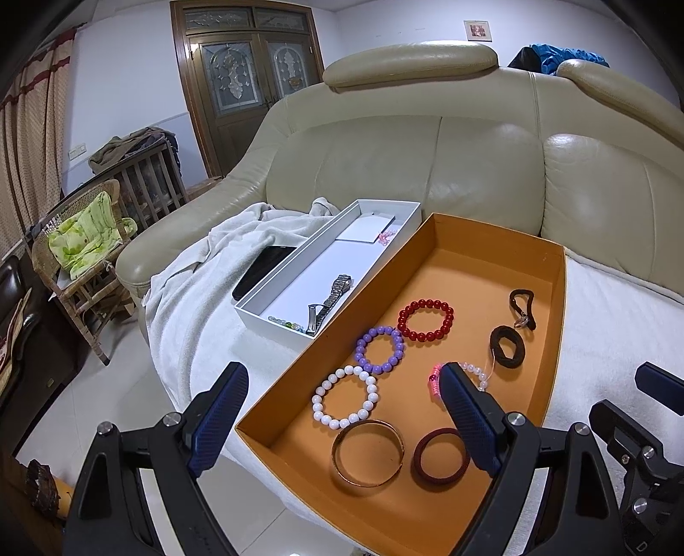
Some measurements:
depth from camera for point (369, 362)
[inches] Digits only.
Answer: 10.2
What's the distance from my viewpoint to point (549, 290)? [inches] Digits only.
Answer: 10.6
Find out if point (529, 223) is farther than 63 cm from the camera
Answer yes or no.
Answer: no
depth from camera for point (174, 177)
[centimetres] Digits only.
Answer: 141.5
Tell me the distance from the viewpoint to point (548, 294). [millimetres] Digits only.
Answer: 264
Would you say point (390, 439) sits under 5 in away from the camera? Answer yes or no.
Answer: no
